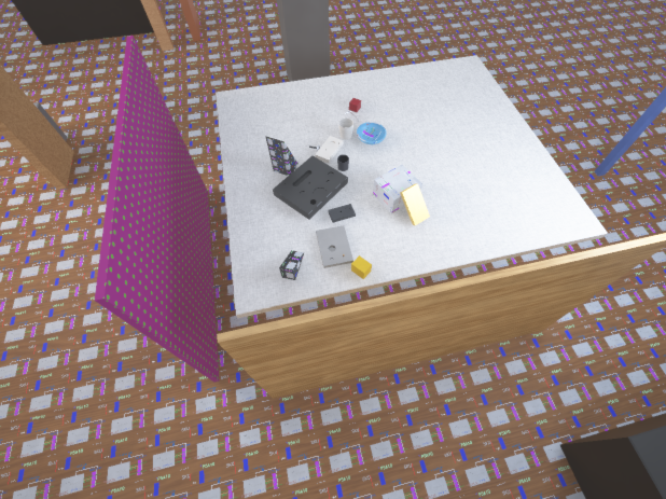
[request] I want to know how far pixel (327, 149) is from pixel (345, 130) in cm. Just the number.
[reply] 10
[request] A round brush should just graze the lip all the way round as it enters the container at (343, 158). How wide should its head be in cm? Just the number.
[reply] 4
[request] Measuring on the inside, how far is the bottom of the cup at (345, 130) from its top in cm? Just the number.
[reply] 5
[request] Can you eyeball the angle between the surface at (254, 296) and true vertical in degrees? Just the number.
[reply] 90
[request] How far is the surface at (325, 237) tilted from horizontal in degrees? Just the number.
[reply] 0
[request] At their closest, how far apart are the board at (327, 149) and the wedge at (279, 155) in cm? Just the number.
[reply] 7
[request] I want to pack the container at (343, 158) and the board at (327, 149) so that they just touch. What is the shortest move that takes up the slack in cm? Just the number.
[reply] 4
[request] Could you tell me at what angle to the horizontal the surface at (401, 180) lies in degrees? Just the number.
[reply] 0
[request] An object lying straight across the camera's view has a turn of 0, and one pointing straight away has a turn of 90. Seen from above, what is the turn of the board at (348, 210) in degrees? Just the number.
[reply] 19
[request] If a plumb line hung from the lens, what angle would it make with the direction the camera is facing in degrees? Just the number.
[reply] 30
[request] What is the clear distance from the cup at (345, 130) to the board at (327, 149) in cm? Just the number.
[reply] 2
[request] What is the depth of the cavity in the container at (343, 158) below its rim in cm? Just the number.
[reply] 4
